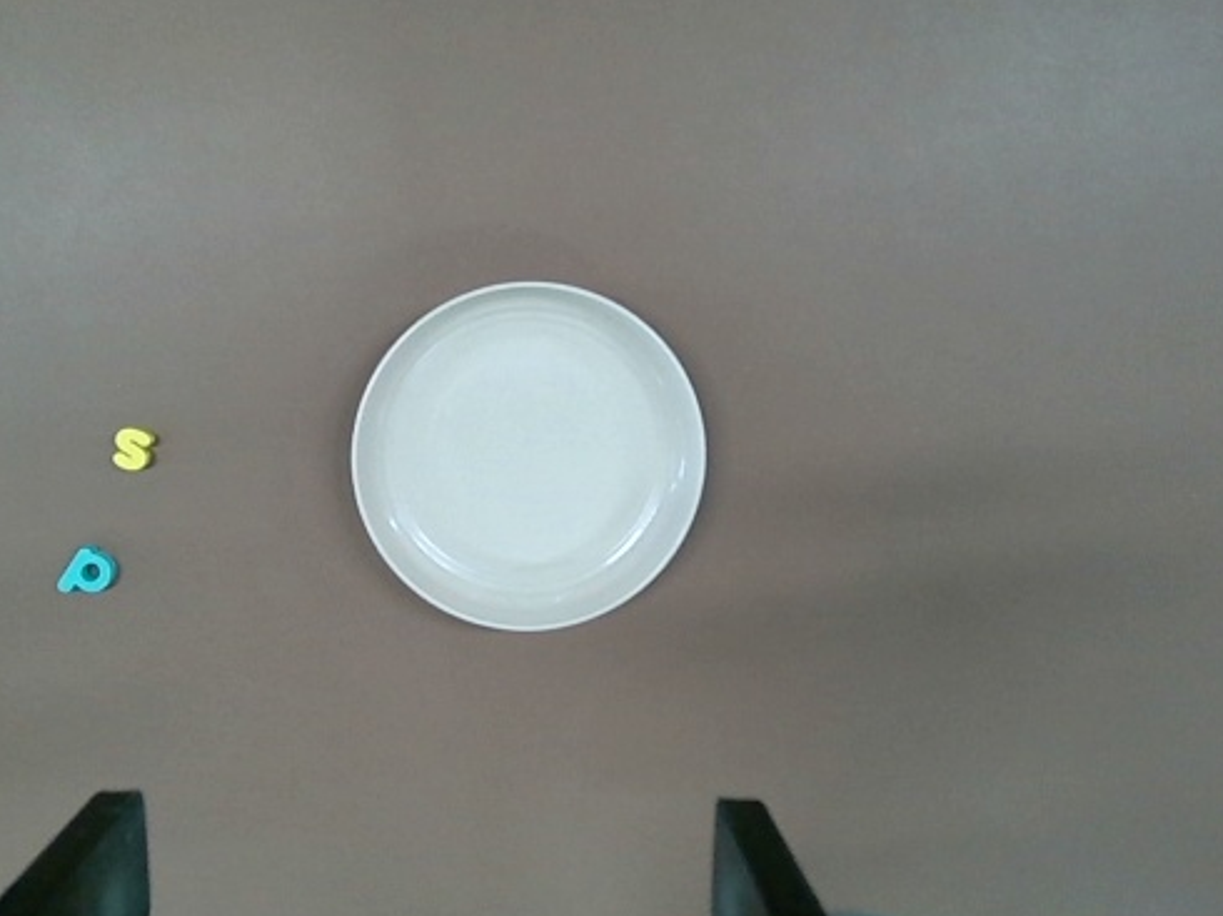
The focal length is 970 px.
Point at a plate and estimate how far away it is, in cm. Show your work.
Position in the image: (527, 433)
Edges: (353, 456), (705, 456)
Size in pixels = 705 - 353 = 352 px
True size ≈ 19.8 cm
Depth = focal length × true size / size in pixels = 970 × 19.8 / 352 = 54.6 cm
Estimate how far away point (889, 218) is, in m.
0.55
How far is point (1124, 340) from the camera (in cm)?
55.9
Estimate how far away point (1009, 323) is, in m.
0.56
